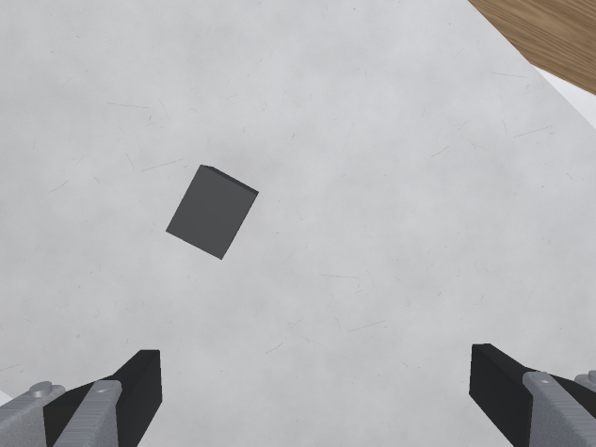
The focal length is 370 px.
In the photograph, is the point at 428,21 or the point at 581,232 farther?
the point at 581,232

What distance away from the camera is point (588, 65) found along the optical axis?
1012 millimetres

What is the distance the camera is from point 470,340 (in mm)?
301

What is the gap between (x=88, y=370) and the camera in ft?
0.919

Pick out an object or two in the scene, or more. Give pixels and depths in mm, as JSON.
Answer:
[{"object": "block", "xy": [212, 211], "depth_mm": 223}]

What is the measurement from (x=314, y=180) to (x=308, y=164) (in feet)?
0.042

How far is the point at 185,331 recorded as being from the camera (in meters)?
0.282

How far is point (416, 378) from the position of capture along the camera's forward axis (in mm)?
302

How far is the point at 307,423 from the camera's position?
300 mm

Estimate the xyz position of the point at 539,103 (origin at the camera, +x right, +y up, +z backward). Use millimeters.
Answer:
(185, 92, -281)

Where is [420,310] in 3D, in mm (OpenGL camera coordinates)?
(99, -70, -295)

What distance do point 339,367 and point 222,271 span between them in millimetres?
122

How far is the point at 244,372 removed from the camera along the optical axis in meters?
0.290

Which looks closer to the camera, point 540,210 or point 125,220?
point 125,220

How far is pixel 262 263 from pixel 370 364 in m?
0.121

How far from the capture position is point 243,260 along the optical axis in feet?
0.914

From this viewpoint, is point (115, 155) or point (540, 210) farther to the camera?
point (540, 210)

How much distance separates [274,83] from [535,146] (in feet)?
0.679
